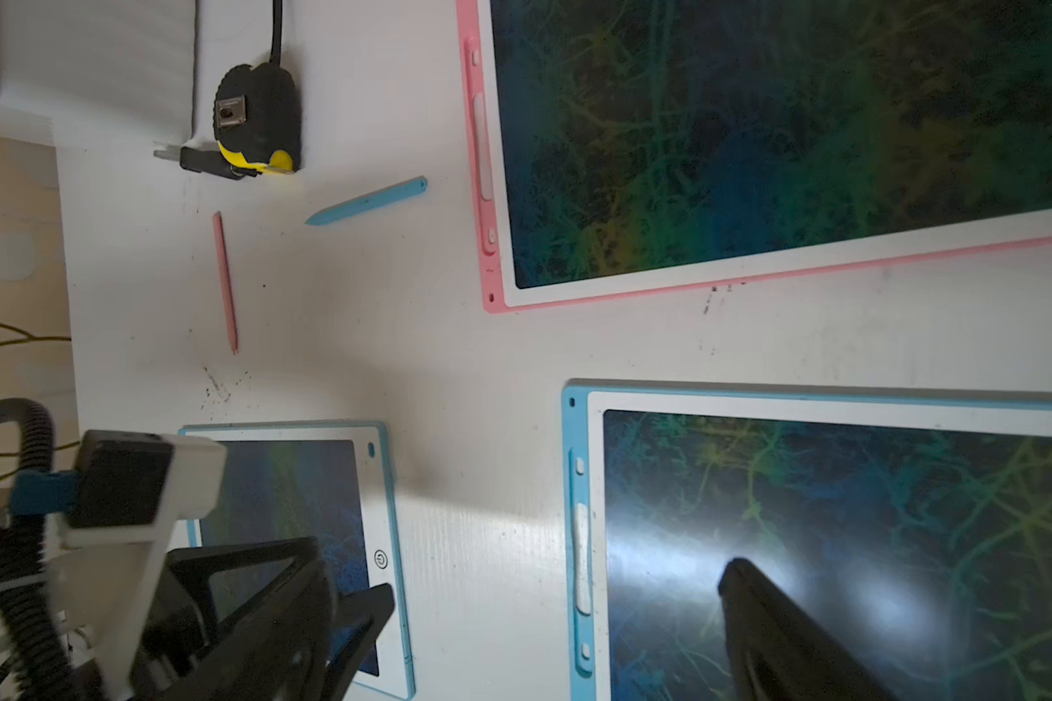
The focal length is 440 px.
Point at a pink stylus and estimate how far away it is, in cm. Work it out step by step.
Location: (224, 281)
Opposite edges: (215, 212), (235, 353)
Span in the image = sqrt((235 - 215)^2 + (353 - 212)^2) = 142 px
True span ≈ 11.9 cm
Depth = focal length * true span / span in the image = 440 * 11.9 / 142 = 36.9 cm
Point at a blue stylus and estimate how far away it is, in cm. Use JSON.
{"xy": [368, 202], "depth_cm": 31.0}
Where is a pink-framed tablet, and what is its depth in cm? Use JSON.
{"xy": [768, 125], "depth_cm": 19.6}
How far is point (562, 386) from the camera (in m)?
0.251
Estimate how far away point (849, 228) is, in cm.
18.5
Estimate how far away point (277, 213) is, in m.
0.355
